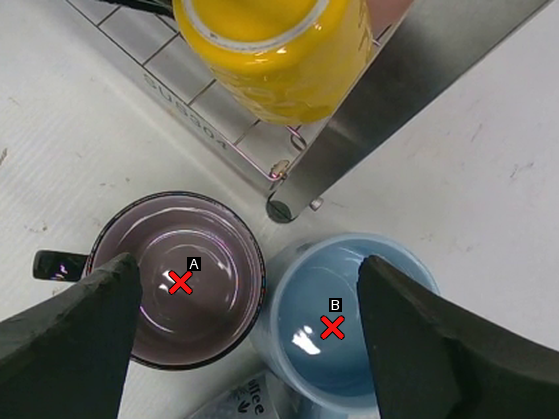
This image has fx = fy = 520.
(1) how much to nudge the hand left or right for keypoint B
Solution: Right: 45 millimetres.
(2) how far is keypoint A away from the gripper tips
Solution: Roughly 188 millimetres.
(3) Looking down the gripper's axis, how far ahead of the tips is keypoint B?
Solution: Roughly 48 millimetres.
